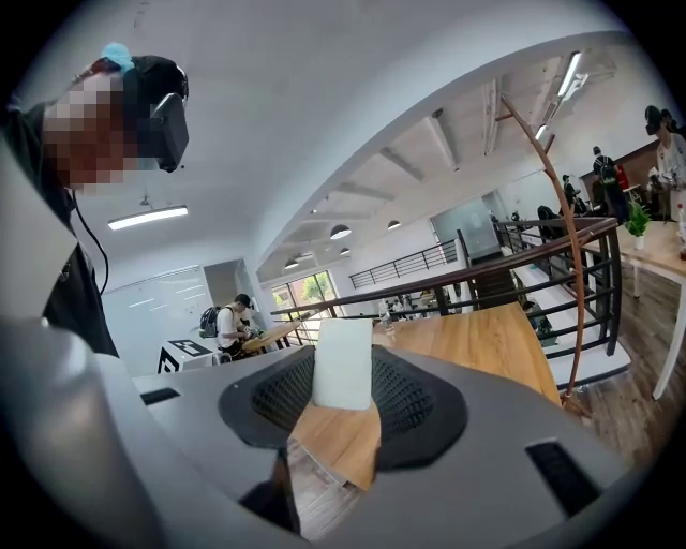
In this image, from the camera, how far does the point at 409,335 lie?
0.847 meters

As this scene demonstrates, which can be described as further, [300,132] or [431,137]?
[431,137]

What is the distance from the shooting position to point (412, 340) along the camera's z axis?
2.581 ft

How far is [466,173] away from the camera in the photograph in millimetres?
3752

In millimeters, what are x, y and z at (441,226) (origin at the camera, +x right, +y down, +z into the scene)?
(3414, -1531, 4957)

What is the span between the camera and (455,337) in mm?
638

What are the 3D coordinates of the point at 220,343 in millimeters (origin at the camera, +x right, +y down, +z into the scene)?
(-1483, 885, 1604)

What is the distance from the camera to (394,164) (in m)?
3.561

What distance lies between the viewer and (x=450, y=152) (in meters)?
3.208

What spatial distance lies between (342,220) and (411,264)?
117.67 inches

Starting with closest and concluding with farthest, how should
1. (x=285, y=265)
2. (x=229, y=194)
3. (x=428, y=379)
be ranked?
(x=428, y=379)
(x=229, y=194)
(x=285, y=265)

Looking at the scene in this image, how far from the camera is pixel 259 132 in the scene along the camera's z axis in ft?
5.117

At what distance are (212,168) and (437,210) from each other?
5.841 m

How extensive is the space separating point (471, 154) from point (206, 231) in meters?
6.972

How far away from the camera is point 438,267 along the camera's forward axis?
5092mm

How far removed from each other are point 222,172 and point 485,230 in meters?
6.764

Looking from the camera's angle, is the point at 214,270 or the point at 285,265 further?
the point at 285,265
